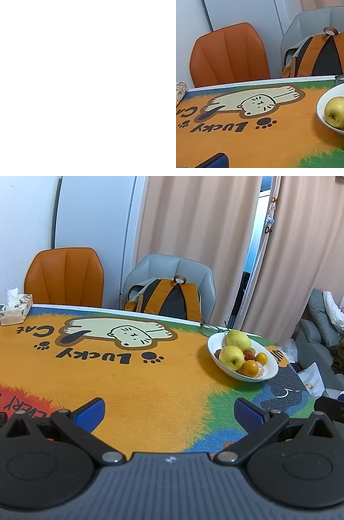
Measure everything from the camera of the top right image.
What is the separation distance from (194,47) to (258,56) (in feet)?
1.403

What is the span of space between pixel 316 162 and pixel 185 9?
1.254 m

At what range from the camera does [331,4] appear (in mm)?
1518

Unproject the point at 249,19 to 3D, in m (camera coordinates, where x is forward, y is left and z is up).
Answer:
(1.323, 0.077, 0.405)

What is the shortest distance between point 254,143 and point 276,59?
0.949 meters

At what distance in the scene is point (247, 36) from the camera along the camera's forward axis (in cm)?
128.0

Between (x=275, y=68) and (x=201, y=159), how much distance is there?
985mm

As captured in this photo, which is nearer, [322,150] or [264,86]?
[322,150]

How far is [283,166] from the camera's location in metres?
0.378

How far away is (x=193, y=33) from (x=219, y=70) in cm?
30.1

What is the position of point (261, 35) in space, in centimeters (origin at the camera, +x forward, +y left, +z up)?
(134.0, -0.5, 30.5)

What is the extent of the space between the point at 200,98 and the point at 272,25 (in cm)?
70.3

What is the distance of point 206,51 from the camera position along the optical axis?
1.328 m

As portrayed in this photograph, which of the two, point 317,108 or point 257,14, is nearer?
point 317,108

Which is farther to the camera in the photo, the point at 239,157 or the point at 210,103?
the point at 210,103

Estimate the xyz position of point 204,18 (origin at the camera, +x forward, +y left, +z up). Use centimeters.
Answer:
(142.9, 39.6, 45.0)

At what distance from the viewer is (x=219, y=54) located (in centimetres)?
133.8

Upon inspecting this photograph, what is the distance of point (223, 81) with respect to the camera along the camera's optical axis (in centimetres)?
136.1

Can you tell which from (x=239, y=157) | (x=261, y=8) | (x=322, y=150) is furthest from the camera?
(x=261, y=8)

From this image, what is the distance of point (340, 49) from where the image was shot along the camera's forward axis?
0.841 metres

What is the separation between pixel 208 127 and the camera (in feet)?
1.944

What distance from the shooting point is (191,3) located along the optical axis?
1.325 metres

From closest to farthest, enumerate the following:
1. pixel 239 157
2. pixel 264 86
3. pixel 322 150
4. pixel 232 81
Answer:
pixel 322 150 → pixel 239 157 → pixel 264 86 → pixel 232 81
